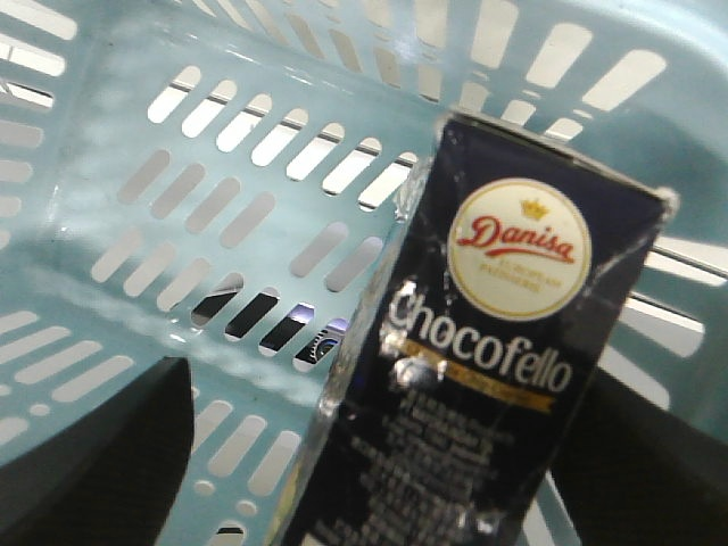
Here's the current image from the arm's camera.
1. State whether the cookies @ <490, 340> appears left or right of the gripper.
right
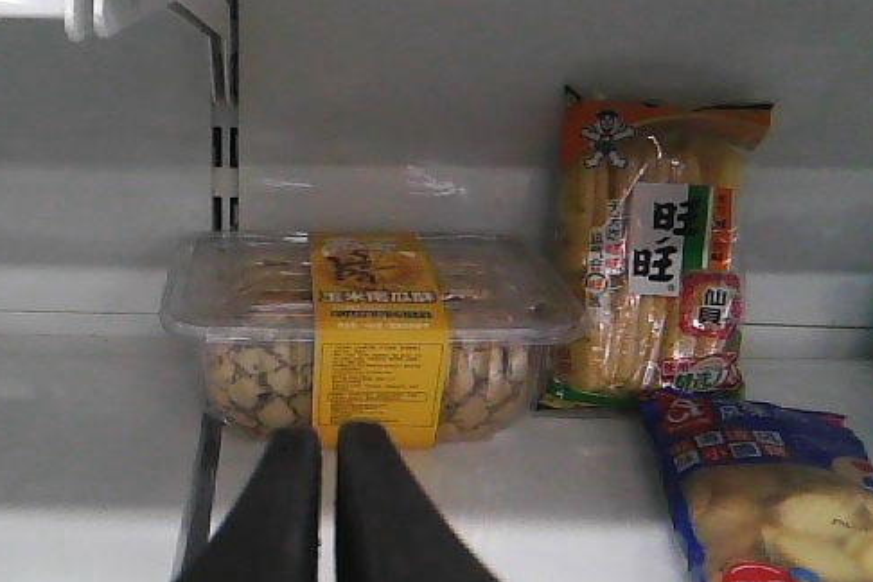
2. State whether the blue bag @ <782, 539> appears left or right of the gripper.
right
